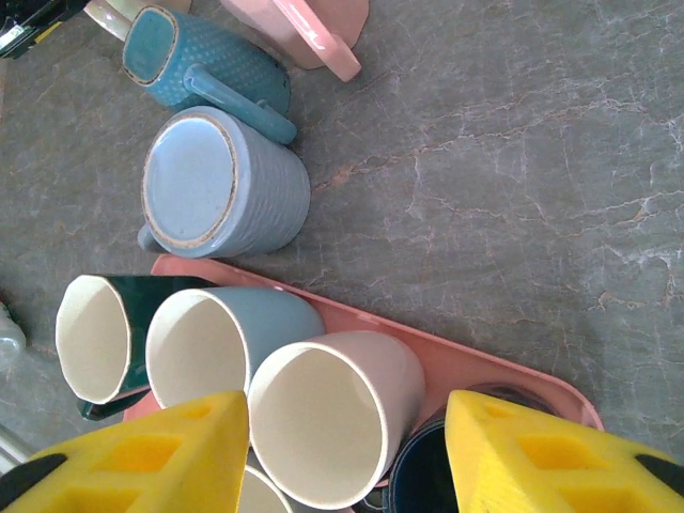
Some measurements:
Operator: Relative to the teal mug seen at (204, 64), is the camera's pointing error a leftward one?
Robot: no
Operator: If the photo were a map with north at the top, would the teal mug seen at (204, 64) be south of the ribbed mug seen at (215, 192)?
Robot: no
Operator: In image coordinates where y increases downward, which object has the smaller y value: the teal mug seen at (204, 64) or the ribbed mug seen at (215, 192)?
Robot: the teal mug
